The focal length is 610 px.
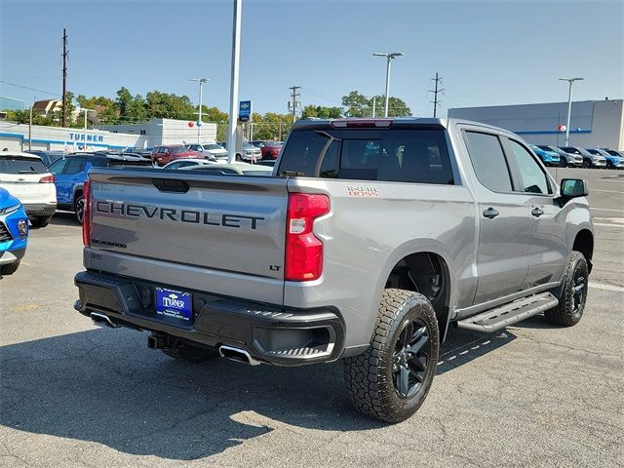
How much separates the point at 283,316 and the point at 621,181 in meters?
35.4

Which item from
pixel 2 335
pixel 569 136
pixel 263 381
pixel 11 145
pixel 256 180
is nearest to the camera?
pixel 256 180

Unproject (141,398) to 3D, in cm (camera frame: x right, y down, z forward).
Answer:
(-117, 113, 420)

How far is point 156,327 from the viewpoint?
3.75 meters

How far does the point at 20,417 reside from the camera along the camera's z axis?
3.83m

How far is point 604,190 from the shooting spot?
1137 inches

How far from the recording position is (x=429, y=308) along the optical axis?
403cm

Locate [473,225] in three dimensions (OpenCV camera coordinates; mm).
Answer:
(1199, -62, 4535)

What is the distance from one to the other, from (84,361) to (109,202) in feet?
5.07

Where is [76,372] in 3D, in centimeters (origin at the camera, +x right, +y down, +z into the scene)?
(-180, 106, 466)

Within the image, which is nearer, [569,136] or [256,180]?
[256,180]

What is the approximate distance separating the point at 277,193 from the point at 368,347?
109 centimetres

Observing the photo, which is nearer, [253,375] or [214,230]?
[214,230]

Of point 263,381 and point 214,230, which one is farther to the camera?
point 263,381

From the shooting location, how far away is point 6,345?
523cm

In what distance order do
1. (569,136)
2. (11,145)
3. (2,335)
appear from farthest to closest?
(569,136) > (11,145) > (2,335)

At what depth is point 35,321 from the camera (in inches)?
237

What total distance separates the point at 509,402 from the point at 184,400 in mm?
2280

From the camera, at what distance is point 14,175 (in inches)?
493

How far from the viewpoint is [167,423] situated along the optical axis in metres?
3.80

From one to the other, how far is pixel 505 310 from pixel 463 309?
635 mm

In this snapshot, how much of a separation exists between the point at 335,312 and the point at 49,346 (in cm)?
308

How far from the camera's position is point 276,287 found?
10.8ft
